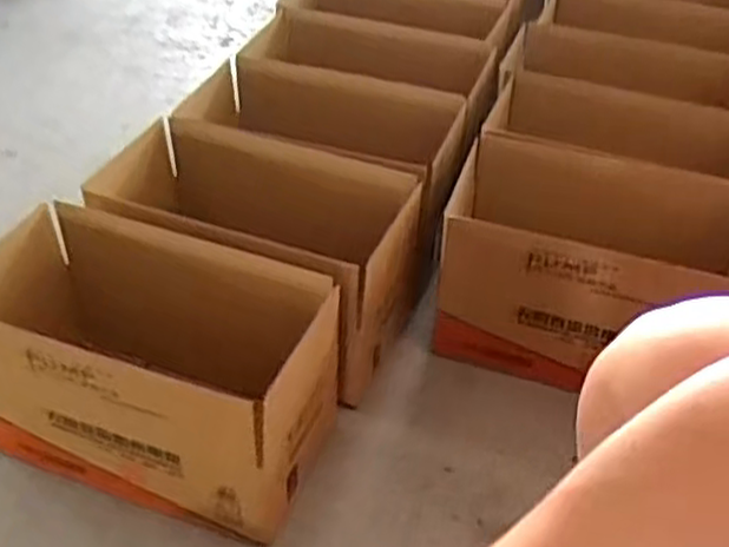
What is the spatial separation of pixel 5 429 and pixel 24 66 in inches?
28.51

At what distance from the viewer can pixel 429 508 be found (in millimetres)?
928

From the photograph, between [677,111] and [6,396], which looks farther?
[677,111]

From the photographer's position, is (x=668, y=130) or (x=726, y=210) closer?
(x=726, y=210)

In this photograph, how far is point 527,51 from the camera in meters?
1.245

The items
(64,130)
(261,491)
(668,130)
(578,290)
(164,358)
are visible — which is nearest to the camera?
(261,491)

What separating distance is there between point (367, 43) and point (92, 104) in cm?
46.2

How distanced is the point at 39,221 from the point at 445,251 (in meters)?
0.431

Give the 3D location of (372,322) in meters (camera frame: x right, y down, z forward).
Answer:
(0.009, 0.054, 0.970)

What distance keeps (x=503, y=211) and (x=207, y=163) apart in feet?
1.223

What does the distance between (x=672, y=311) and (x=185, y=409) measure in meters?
0.469

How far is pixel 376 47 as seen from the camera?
1351 mm

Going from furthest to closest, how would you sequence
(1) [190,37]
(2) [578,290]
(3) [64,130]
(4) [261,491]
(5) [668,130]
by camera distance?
1. (1) [190,37]
2. (3) [64,130]
3. (5) [668,130]
4. (2) [578,290]
5. (4) [261,491]

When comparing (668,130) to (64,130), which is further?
(64,130)

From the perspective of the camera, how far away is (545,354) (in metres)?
1.026

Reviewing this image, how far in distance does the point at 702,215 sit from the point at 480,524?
1.496 feet

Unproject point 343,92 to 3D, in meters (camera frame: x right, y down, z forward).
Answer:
(-0.026, -0.233, 1.128)

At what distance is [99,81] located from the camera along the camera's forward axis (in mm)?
1437

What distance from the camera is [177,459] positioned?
2.733 feet

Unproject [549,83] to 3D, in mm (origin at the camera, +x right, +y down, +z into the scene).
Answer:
(247, -255, 1166)

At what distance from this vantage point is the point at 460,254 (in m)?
0.947

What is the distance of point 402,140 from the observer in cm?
120.6

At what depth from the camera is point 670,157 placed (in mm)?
1197
